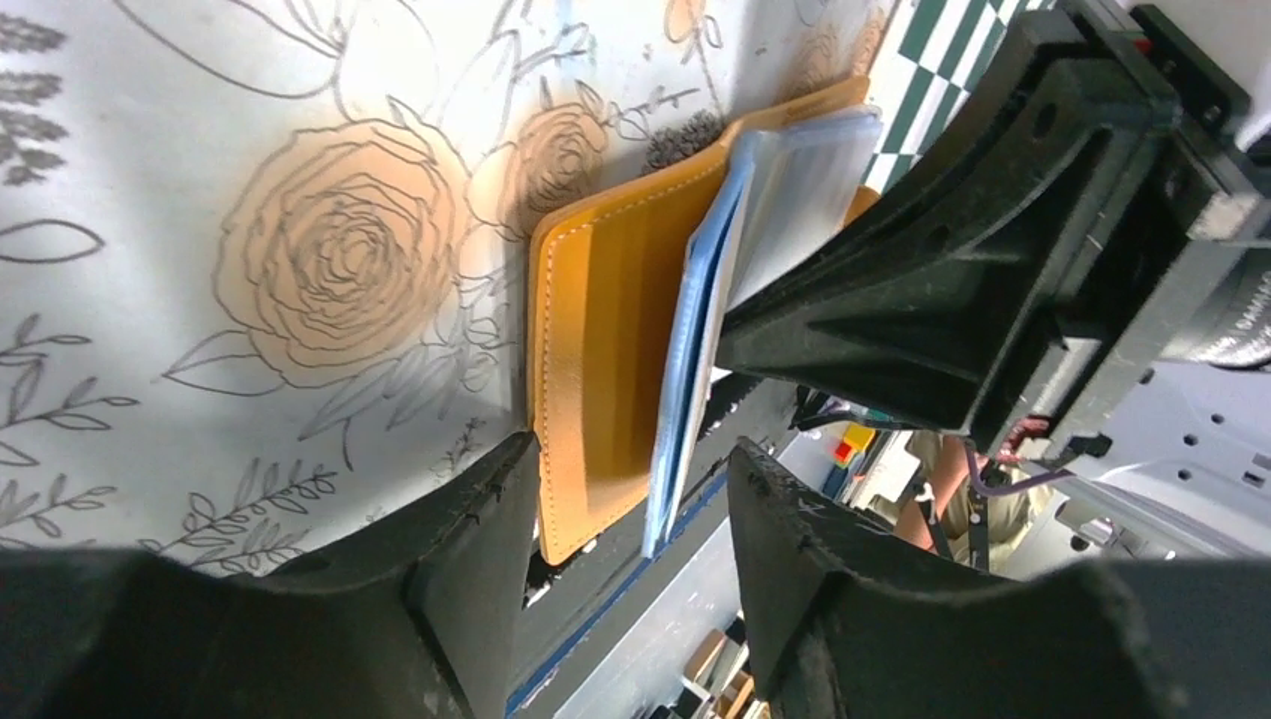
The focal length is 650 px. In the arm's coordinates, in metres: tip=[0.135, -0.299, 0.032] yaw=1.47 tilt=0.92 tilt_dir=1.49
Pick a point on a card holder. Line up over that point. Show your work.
Card holder: at (606, 247)
Where the gripper would land: (574, 411)
Gap right in the picture ≈ 0.014 m
Gap up in the picture ≈ 0.042 m
Picture right, in the arm's axes = (cos(yaw), sin(yaw)) = (cos(1.47), sin(1.47)) = (0.101, 0.995)
Picture up, in the arm's axes = (-sin(yaw), cos(yaw)) = (-0.995, 0.101)
Move = gap right * picture right + gap up * picture up = 0.014 * (0.101, 0.995) + 0.042 * (-0.995, 0.101) = (-0.040, 0.018) m
Goal = tip + move = (0.135, -0.299) + (-0.040, 0.018) = (0.095, -0.281) m
Length of the move = sqrt((-0.040)^2 + 0.018^2) = 0.044 m
Lined up before moving (within 0.02 m)? 0.044 >= 0.02, so no
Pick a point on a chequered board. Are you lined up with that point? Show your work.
Chequered board: at (946, 33)
Where the gripper would land: (574, 411)
Gap right in the picture ≈ 0.245 m
Gap up in the picture ≈ 0.012 m
Picture right, in the arm's axes = (cos(yaw), sin(yaw)) = (cos(1.47), sin(1.47)) = (0.101, 0.995)
Picture up, in the arm's axes = (-sin(yaw), cos(yaw)) = (-0.995, 0.101)
Move = gap right * picture right + gap up * picture up = 0.245 * (0.101, 0.995) + 0.012 * (-0.995, 0.101) = (0.013, 0.245) m
Goal = tip + move = (0.135, -0.299) + (0.013, 0.245) = (0.148, -0.054) m
Length of the move = sqrt(0.013^2 + 0.245^2) = 0.245 m
Lined up (within 0.02 m)? 0.245 >= 0.02, so no
